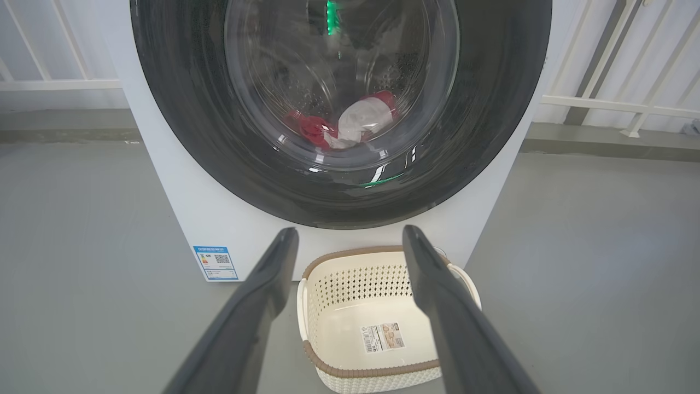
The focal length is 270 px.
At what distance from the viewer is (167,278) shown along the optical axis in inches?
22.17

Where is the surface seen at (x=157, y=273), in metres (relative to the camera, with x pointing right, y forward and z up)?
(-0.423, 0.569, -0.140)

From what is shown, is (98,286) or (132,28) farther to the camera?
(98,286)

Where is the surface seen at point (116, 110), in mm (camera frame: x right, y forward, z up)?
(-941, 1025, 402)

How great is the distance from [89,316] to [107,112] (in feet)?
3.063

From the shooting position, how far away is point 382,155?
0.443 metres

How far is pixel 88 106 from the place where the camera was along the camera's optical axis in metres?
0.997

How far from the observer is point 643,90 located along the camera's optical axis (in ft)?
3.493

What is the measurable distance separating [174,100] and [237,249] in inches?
10.81

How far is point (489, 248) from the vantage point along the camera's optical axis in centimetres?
73.8

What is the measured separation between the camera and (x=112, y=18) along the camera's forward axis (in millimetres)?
269

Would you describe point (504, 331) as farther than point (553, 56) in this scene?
Yes

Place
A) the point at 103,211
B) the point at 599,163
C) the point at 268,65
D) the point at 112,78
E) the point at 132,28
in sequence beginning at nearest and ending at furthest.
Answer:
the point at 132,28 < the point at 268,65 < the point at 103,211 < the point at 112,78 < the point at 599,163

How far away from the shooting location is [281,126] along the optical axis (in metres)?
0.405

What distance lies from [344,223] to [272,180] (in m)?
0.138

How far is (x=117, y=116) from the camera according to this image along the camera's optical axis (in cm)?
100.0

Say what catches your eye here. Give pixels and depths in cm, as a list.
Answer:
- blue label (215, 263): 51.1 cm
- white railing (602, 101): 110.3 cm

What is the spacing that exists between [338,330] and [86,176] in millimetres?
934
